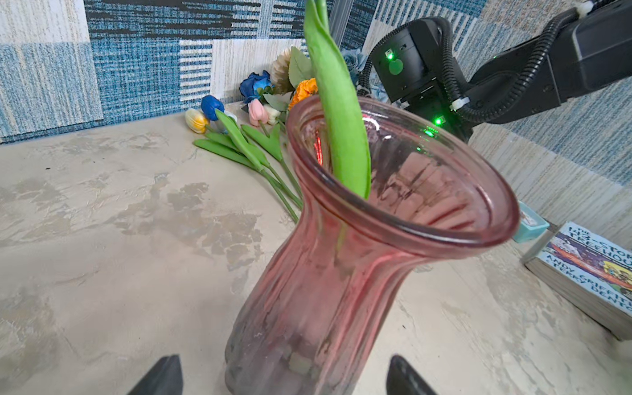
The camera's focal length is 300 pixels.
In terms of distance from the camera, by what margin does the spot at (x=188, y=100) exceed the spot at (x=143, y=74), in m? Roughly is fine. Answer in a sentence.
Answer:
The gap is 0.09 meters.
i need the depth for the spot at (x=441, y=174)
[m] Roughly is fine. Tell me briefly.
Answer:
Somewhere near 0.16 meters.
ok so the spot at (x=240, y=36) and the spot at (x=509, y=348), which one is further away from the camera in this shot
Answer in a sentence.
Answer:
The spot at (x=240, y=36) is deeper.
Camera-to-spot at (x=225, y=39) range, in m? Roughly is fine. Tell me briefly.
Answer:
Estimated at 0.57 meters.
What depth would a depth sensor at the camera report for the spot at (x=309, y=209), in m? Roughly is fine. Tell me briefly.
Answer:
Approximately 0.13 meters.
